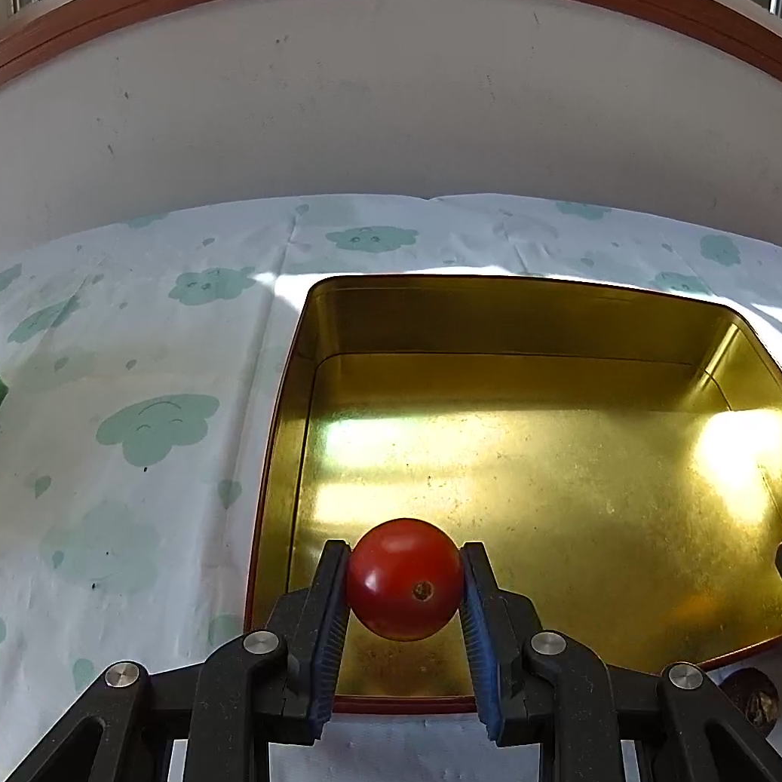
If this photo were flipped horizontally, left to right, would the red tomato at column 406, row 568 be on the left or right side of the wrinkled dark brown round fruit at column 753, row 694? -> right
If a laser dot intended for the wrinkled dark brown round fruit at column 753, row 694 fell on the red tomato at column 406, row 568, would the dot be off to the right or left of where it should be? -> left
